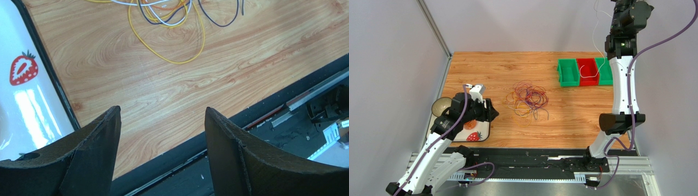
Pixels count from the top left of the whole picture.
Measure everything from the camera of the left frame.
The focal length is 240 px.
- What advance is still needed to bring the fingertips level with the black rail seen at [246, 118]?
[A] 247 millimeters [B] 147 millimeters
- [B] 147 millimeters
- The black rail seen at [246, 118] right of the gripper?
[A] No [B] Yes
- [B] Yes
